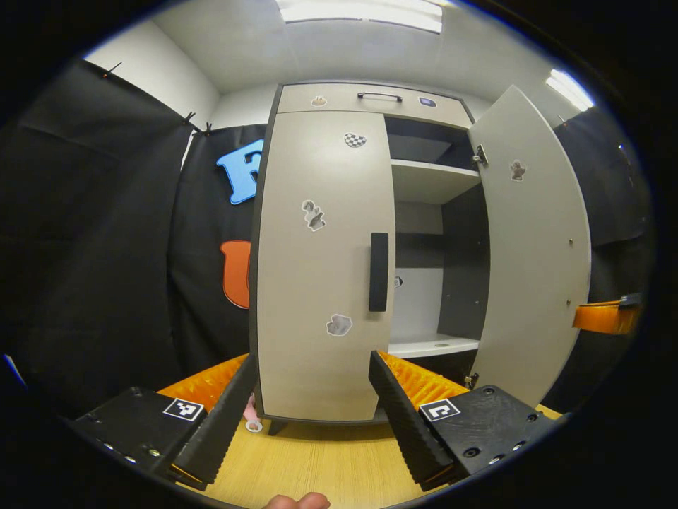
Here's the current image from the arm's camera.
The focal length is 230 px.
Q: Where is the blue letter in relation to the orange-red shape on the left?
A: The blue letter is above the orange-red shape.
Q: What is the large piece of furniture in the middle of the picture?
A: A cabinet
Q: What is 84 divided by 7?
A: 12
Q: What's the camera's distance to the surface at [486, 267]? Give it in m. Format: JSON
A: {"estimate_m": 0.437}
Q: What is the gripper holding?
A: Nothing
